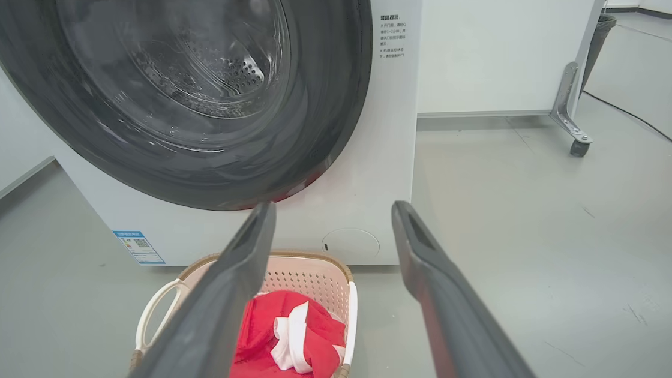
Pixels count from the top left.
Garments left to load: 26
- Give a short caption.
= Gripper above a laundry basket
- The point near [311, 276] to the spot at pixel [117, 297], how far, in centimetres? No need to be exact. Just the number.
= 45
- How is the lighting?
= Bright and even
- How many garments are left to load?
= There are 26 garments left to load.
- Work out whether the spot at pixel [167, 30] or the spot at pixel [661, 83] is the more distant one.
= spot at pixel [661, 83]
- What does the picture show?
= A two-fingered gripper reaches toward a basket of red and white fabric in front of a front-loading washing machine.
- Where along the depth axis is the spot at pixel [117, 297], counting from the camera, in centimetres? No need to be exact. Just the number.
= 61
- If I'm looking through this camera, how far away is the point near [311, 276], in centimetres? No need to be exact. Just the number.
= 48
